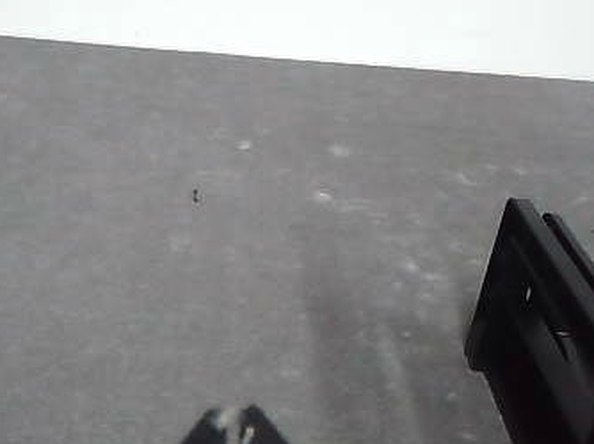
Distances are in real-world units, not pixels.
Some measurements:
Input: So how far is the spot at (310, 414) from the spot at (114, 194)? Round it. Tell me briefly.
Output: Around 21 centimetres.
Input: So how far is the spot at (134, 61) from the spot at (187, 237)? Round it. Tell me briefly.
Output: Around 30 centimetres.
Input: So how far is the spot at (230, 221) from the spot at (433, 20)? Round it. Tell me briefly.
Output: Around 36 centimetres.
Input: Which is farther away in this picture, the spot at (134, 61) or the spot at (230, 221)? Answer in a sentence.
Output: I'd go with the spot at (134, 61).
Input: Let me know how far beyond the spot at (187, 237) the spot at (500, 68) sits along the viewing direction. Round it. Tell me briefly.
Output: 32 centimetres more distance.
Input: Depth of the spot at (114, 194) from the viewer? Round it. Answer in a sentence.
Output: It's roughly 47 centimetres from the lens.
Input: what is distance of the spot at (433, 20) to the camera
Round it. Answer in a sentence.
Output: It's 73 centimetres away.
